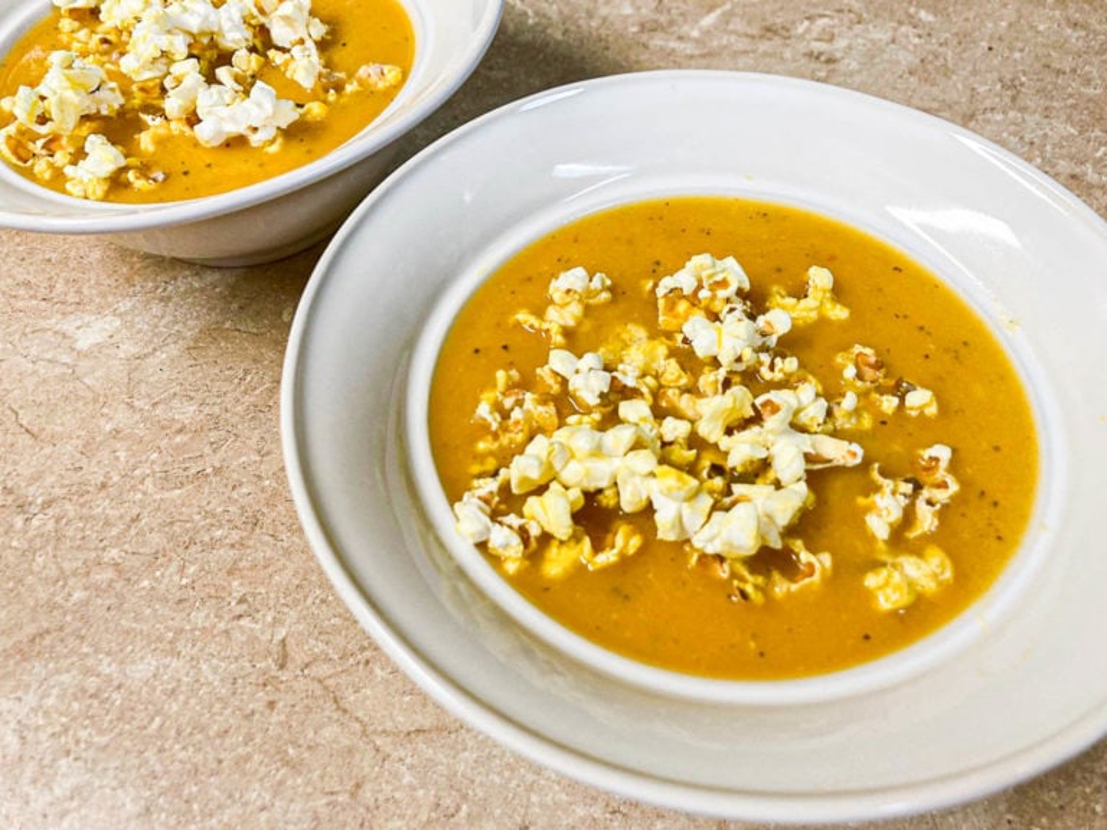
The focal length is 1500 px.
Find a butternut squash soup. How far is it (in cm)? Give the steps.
Pixel: (732, 440)
Endpoints: (434, 379), (1031, 496)
Apparent size = sqrt((1031 - 434)**2 + (496 - 379)**2) = 608 px
Real size ~ 15.0 cm
Depth = focal length * real size / apparent size = 1500 * 15.0 / 608 = 37.0 cm
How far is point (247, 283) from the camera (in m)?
0.448
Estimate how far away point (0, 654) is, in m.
0.374
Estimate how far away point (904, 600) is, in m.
0.343
